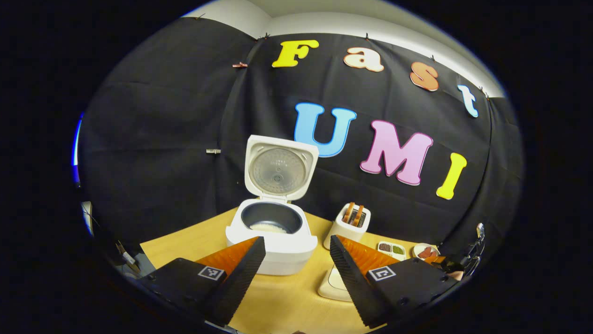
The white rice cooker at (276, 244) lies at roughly 28.5 cm from the camera.
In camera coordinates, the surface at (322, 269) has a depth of 39.3 cm.
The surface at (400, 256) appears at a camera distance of 41.4 cm.
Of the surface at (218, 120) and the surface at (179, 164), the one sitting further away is the surface at (218, 120).
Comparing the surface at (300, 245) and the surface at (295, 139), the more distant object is the surface at (295, 139).
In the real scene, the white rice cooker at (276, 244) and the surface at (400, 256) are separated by 56.6 cm, point to point.
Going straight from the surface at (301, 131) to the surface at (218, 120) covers 55.5 cm.
